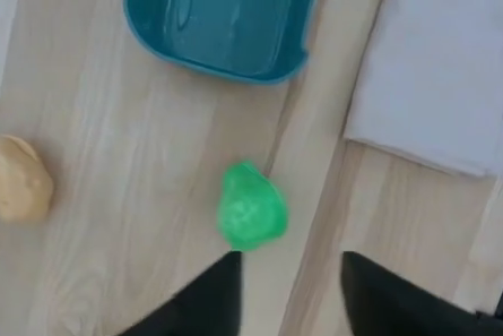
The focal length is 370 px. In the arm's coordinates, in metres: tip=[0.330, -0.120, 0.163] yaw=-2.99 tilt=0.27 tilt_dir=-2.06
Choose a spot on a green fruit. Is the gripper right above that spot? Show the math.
Green fruit: pixel (253, 206)
Where the gripper would land: (245, 212)
Offset right in the picture ≈ 0.006 m
Offset up in the picture ≈ 0.003 m
Picture right, in the arm's axes = (cos(yaw), sin(yaw)) = (cos(-2.99), sin(-2.99)) = (-0.989, -0.151)
Picture up, in the arm's axes = (-sin(yaw), cos(yaw)) = (0.151, -0.989)
Move = offset right × picture right + offset up × picture up = 0.006 × (-0.989, -0.151) + 0.003 × (0.151, -0.989) = (-0.005, -0.004) m
Goal = tip + move = (0.330, -0.120) + (-0.005, -0.004) = (0.325, -0.124) m
Distance to move = √((-0.005)² + (-0.004)²) = 0.006 m
Lined up (within 0.02 m)? 0.006 < 0.02, so yes
